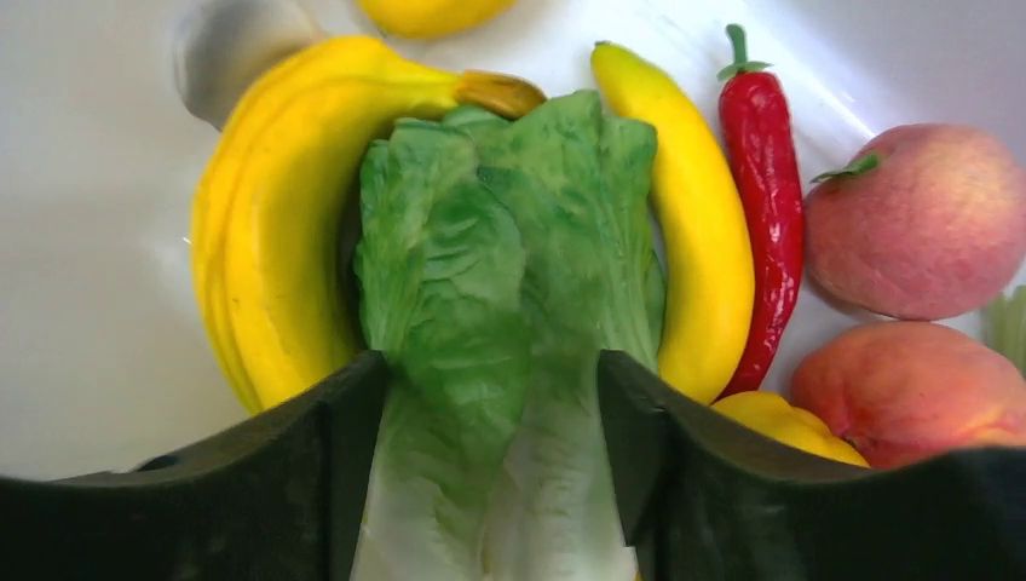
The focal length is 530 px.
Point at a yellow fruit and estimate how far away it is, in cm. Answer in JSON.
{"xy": [699, 212], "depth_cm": 19.0}
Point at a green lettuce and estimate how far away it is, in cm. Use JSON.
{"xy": [511, 275], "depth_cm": 13.5}
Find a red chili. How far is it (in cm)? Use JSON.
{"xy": [753, 102], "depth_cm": 20.3}
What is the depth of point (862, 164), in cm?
18.5
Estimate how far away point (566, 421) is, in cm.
14.5
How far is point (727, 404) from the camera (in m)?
0.190
